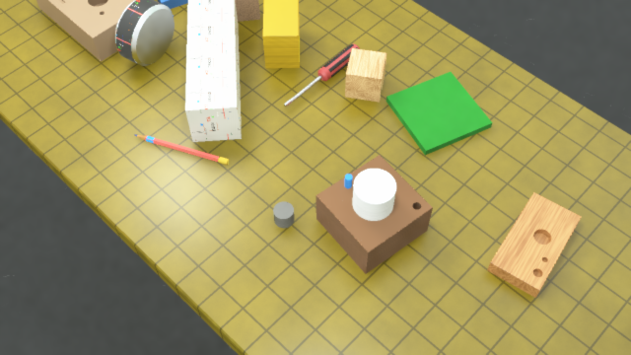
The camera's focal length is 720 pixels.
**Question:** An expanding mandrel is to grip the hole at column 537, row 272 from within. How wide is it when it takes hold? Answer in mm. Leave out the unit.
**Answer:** 10

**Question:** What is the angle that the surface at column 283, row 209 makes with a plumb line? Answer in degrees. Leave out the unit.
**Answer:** 90

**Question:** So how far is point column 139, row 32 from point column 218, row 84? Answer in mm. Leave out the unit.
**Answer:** 133

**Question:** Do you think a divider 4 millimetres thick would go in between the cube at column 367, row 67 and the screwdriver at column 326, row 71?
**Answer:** Yep

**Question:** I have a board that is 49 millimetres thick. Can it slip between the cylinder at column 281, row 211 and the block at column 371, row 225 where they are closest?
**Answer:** Nope

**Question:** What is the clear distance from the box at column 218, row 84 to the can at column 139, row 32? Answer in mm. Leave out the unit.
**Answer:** 22

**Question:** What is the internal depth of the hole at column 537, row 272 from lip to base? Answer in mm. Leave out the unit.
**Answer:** 7

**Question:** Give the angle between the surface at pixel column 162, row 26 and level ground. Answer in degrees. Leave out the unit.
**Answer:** 90

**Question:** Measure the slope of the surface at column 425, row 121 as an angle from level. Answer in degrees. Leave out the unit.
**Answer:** 0

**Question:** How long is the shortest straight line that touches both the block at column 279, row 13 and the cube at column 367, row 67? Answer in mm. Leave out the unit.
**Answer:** 69

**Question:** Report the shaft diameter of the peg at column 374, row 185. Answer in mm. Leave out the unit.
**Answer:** 45

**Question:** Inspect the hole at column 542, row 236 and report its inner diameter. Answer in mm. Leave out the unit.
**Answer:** 20

